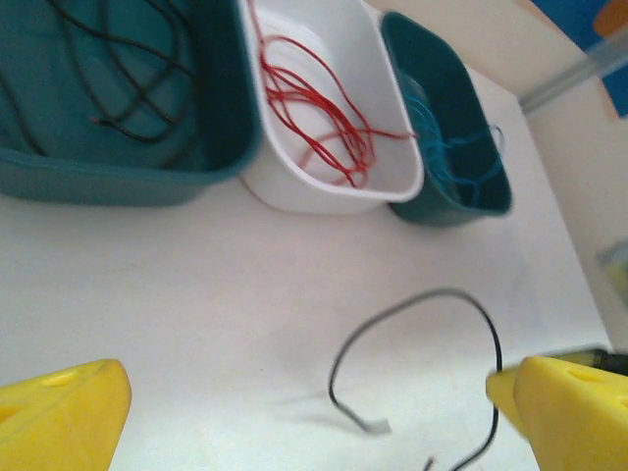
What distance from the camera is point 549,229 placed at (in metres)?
0.641

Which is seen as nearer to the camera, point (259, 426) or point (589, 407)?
point (589, 407)

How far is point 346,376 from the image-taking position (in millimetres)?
295

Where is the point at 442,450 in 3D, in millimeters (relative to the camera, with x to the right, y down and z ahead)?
(108, 183, 325)

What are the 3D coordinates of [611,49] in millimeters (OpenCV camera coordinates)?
(545, -340, 702)

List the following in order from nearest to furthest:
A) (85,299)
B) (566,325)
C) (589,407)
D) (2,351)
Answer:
(589,407), (2,351), (85,299), (566,325)

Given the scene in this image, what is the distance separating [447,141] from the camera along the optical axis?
1.635 ft

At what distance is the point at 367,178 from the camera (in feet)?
1.250

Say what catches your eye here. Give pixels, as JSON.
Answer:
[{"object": "black cable", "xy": [408, 303]}]

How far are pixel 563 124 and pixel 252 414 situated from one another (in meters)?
0.833

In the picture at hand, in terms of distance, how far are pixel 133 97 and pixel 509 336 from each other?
0.456 metres

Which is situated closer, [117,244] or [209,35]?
[117,244]

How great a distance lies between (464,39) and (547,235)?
1.160ft

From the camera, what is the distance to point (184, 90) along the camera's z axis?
291 millimetres

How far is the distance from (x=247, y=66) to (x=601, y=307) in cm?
75.8

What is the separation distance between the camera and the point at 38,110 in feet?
0.743

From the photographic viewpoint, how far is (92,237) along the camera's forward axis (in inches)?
8.74

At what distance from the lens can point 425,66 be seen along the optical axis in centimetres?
50.0
